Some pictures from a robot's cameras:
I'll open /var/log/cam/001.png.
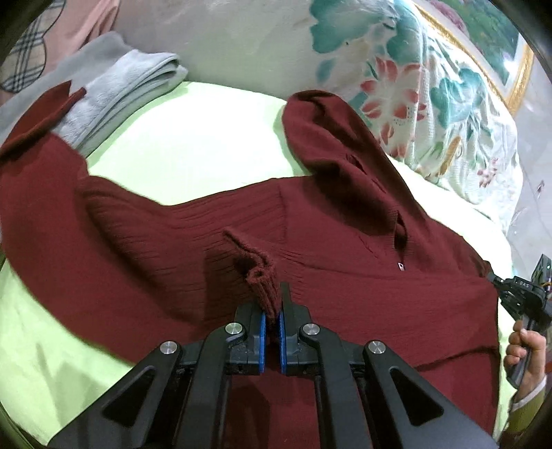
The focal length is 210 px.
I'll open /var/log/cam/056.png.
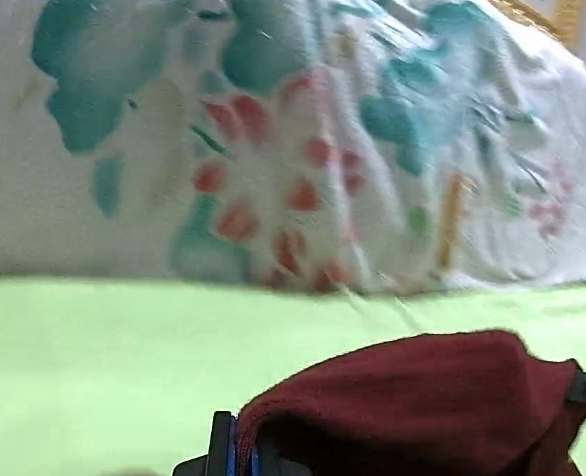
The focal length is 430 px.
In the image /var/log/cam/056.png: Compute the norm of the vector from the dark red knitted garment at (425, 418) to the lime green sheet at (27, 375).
About 10.9 in
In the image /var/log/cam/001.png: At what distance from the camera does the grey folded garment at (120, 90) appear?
About 7.1 in
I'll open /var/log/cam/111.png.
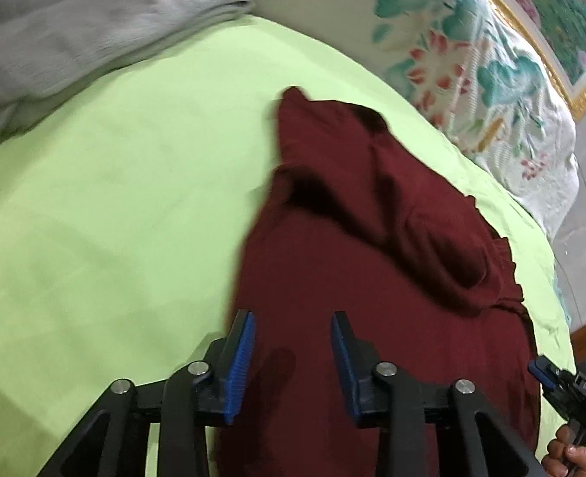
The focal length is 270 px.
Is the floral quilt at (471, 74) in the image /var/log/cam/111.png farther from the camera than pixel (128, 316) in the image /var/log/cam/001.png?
Yes
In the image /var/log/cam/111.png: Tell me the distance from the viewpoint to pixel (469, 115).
About 19.5 in
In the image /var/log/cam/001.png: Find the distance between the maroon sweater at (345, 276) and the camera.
About 7.6 in
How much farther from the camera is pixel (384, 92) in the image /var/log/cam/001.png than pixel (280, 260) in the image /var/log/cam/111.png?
4.7 in
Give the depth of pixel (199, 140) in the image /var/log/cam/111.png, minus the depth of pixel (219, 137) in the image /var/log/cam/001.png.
-1.4 in
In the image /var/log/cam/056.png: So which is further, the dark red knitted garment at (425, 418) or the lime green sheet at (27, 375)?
The lime green sheet
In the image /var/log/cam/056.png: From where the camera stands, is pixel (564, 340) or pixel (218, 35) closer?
Pixel (218, 35)
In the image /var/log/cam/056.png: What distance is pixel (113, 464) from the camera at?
About 9.0 in
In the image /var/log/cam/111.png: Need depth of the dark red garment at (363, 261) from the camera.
About 8.6 in
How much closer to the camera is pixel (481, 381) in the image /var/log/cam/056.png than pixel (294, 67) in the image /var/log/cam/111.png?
9.4 in
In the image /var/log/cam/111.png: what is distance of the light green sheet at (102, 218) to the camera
About 5.5 in
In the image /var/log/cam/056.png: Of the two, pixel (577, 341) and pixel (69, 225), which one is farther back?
Pixel (577, 341)
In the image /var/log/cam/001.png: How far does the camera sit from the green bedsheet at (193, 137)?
About 9.3 in
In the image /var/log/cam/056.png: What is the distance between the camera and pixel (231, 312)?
About 15.0 in
